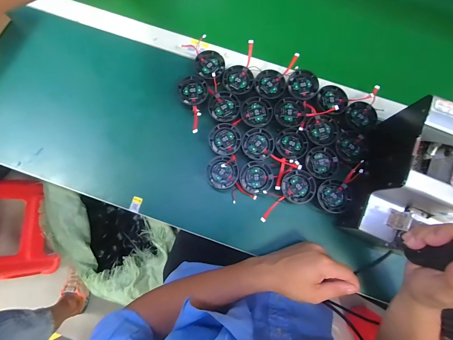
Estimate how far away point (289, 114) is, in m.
0.410
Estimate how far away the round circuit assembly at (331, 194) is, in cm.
38.9
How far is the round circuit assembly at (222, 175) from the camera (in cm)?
39.5
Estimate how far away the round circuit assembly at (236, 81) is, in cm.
42.7
